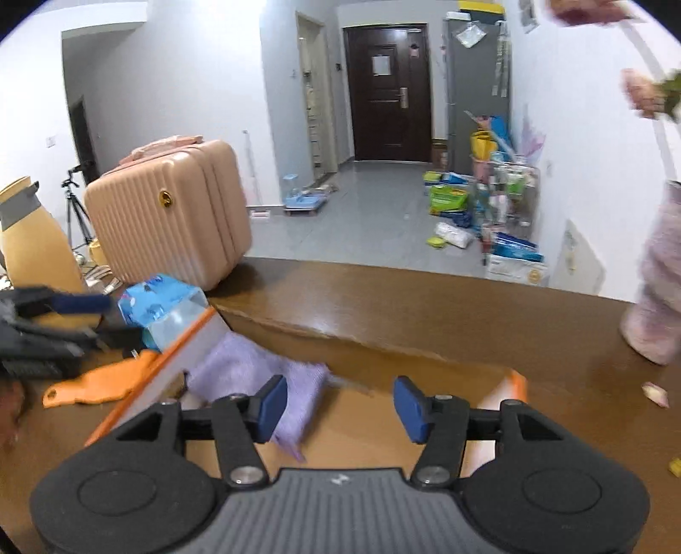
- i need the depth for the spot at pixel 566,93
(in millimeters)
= 910
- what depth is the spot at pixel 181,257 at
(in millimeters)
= 445
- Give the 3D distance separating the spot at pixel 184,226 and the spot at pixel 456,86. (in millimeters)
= 2683
